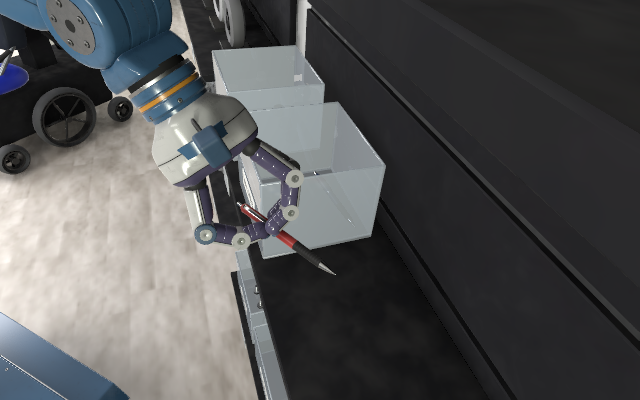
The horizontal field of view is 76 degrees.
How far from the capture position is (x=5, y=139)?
2.07 meters

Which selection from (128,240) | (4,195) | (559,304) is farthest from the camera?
(4,195)

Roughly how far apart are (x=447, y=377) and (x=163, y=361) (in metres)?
1.26

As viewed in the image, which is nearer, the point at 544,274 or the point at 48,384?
the point at 544,274

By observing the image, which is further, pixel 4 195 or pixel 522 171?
pixel 4 195

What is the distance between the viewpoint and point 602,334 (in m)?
0.29

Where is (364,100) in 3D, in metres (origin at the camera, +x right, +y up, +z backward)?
(0.065, 0.145, -0.595)

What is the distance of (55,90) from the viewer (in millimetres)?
2138

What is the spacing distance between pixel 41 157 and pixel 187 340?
149.4 cm

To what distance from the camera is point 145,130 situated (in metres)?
2.52

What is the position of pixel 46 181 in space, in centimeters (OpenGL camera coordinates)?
(-141.2, 9.6, -210.3)

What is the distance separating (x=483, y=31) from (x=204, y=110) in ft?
0.94

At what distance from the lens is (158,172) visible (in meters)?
2.22

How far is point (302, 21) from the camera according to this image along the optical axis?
867 mm

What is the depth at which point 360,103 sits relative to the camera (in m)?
0.61

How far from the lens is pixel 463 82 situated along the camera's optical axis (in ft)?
0.27

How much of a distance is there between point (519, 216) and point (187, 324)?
1445 millimetres

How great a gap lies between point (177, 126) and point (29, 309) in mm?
1643

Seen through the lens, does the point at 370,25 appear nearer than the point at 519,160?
No

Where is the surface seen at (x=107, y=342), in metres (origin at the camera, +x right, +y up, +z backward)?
(-0.768, -0.515, -1.472)

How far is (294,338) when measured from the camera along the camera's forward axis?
0.46m

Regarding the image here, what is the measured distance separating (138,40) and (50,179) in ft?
7.22

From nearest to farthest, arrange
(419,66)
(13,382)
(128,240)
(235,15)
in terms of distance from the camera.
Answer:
1. (419,66)
2. (235,15)
3. (13,382)
4. (128,240)
